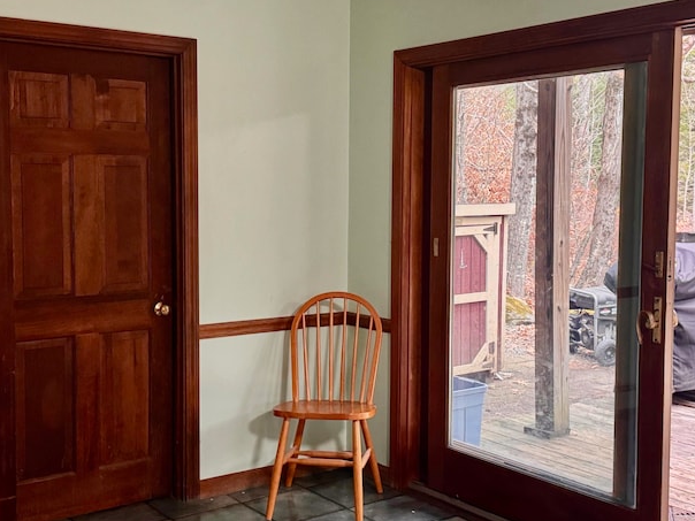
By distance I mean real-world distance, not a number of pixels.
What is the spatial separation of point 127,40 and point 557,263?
6.36 feet

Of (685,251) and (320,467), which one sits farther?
(685,251)

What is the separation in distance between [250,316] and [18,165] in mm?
1190

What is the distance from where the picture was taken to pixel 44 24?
3.27 meters

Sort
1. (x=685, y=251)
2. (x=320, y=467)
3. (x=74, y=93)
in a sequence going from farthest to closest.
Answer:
(x=685, y=251) → (x=320, y=467) → (x=74, y=93)

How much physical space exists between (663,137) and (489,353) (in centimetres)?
123

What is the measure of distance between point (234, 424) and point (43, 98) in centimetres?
163

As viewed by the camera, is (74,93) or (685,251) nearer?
(74,93)

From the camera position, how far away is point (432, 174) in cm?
389

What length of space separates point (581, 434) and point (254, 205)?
1.70 meters

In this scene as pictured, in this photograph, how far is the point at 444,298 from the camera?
387cm

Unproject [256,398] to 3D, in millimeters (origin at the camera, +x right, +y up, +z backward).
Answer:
(-421, -636, -3985)

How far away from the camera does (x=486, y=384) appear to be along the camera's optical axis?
12.3ft

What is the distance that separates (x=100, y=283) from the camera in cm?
359

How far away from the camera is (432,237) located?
392 cm

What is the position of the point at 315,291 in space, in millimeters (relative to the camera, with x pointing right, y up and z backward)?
(-151, -149, -4137)

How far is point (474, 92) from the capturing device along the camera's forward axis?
3696mm

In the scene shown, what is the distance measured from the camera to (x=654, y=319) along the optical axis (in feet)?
9.79

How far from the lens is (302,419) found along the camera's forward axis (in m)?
3.73

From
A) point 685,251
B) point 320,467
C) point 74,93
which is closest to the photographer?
point 74,93

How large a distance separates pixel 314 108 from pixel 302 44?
300 millimetres

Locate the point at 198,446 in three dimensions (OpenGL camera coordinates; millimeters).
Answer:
(-657, -822, -3814)

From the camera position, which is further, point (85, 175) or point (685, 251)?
point (685, 251)
